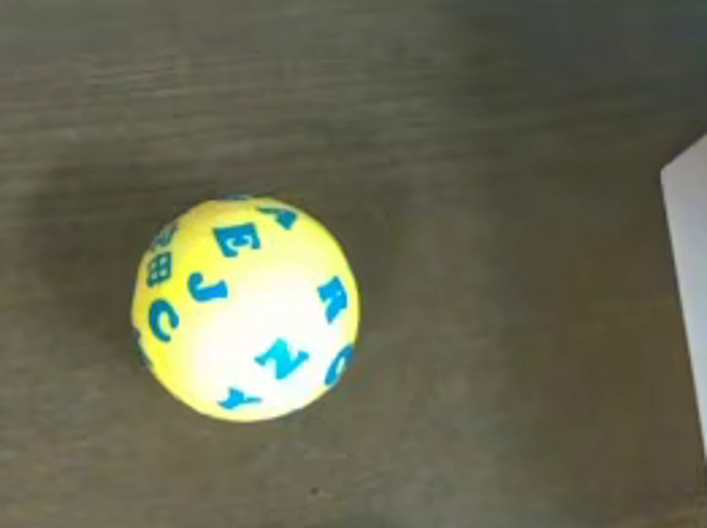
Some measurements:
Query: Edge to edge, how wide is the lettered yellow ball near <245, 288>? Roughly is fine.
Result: 6 cm
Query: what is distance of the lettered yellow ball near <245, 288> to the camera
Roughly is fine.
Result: 23 cm
